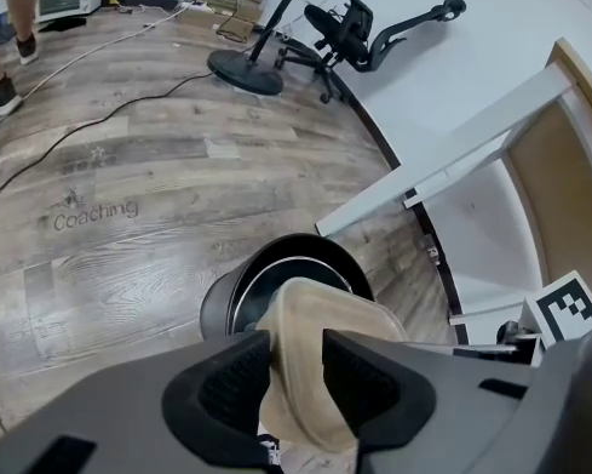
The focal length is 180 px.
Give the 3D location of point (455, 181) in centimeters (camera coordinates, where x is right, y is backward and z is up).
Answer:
(109.6, -101.4, 39.9)

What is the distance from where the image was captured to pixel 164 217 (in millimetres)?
399

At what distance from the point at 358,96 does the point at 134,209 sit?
2003 mm

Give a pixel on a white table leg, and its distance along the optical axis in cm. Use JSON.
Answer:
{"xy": [453, 146], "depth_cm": 27.8}

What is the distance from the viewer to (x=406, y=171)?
37.0 centimetres

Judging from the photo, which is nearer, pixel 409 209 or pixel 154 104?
pixel 154 104

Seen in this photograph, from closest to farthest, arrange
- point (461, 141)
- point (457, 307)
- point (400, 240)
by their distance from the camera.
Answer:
point (461, 141) < point (400, 240) < point (457, 307)

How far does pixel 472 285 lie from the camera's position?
42.75 inches

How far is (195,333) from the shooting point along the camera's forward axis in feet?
1.15

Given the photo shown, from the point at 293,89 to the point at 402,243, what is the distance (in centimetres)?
121.3

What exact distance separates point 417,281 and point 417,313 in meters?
0.20

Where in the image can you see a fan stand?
[247, 70]

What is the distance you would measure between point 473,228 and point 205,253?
1.65 metres

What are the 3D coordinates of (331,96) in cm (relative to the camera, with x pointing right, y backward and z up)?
(25.4, -119.8, 105.7)

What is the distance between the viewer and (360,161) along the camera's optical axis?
3.652ft

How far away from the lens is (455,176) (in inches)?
39.65

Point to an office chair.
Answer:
[368, 26]

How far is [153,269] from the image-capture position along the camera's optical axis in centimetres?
34.9

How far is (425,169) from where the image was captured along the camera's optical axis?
0.34 m

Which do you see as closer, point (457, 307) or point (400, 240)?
point (400, 240)

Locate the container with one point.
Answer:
(319,342)
